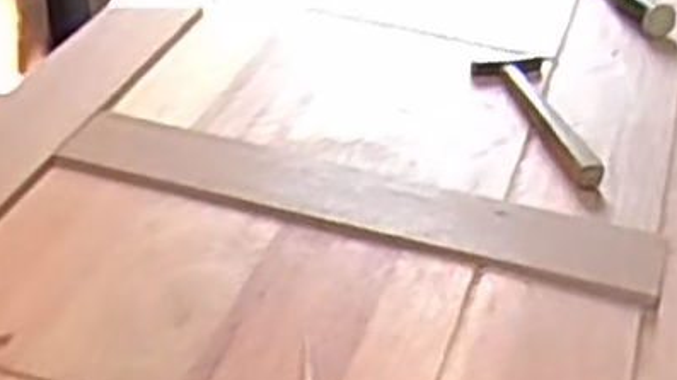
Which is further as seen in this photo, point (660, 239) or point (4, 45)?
point (4, 45)

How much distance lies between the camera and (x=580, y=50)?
152.0 centimetres

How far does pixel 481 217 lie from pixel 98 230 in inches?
14.71

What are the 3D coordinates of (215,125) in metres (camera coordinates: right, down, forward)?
(-0.132, -0.069, 1.281)

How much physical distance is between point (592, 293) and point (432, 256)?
153mm

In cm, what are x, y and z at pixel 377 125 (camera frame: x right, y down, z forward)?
(4.4, -7.1, 131.2)

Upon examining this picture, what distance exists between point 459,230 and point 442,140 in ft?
0.589

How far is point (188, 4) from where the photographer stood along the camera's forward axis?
1511mm

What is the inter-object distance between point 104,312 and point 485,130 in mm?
519

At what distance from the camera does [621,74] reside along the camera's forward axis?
148.8 cm

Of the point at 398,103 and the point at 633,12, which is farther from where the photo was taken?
the point at 633,12

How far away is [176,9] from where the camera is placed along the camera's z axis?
4.909 feet

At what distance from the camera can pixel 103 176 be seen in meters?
1.189

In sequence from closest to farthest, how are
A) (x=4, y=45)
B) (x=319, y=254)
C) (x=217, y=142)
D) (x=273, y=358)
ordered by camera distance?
1. (x=273, y=358)
2. (x=319, y=254)
3. (x=217, y=142)
4. (x=4, y=45)

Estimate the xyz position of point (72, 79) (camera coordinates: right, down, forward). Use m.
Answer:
(-0.295, -0.122, 1.325)

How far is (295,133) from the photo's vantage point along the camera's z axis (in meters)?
1.290

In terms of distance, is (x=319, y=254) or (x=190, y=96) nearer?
(x=319, y=254)

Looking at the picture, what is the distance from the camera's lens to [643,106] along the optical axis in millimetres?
1419

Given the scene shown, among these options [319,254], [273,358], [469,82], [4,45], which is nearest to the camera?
[273,358]

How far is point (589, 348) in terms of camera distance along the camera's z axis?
102.4cm

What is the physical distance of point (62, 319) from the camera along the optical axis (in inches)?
38.91

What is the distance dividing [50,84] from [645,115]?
2.256 ft
